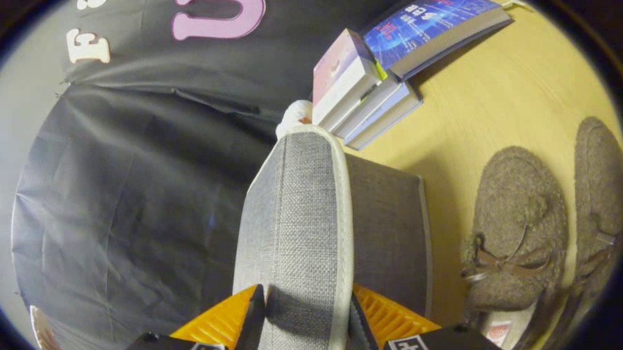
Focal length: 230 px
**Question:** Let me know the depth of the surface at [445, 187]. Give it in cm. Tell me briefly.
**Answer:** Estimated at 23.3cm.

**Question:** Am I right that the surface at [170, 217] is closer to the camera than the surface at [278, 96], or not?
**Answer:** Yes.

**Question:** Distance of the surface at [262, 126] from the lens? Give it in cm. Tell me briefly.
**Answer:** Estimated at 94.1cm.

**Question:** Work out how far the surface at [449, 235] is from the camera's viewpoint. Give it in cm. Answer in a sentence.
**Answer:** That's 20.8cm.

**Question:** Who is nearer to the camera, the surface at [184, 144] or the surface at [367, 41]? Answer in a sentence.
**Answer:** That's the surface at [367, 41].

